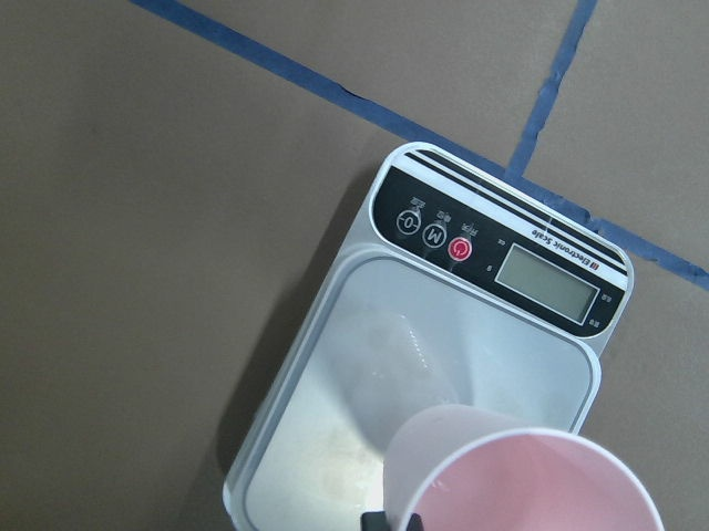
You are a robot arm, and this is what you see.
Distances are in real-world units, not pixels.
From pixel (587, 503), how far is pixel (692, 349)? Answer: 6.3 in
From pixel (689, 415), how far is pixel (603, 222)? Answer: 5.1 in
From pixel (363, 201), how far is pixel (55, 413)? Answer: 7.2 in
How far does the camera sit from pixel (363, 201)? Answer: 9.7 in
From this vantage point, how far off is pixel (55, 413)? Answer: 10.0 in
